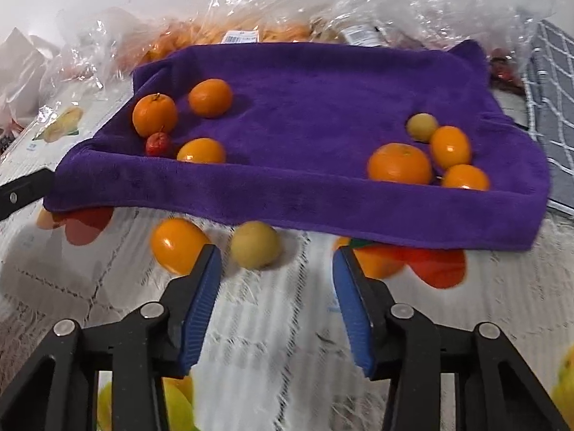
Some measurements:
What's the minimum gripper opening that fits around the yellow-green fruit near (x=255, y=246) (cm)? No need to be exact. 3
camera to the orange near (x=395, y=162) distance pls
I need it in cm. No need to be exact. 18
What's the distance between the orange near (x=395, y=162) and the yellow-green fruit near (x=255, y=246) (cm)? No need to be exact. 10
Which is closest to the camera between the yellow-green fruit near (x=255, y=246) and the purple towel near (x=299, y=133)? yellow-green fruit
